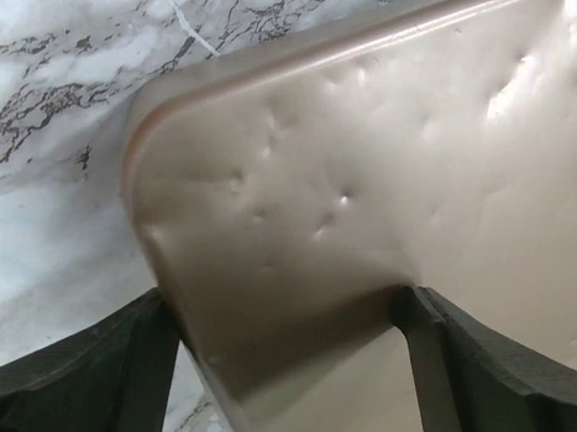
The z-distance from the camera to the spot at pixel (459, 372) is 9.5 centimeters.
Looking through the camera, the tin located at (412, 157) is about 13.2 centimeters away.
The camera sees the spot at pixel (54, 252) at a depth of 17.1 centimeters.
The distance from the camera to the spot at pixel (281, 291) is 13.1 centimeters.
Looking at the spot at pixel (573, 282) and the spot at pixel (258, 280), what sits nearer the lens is the spot at pixel (258, 280).
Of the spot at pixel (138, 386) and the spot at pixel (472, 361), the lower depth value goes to the spot at pixel (472, 361).
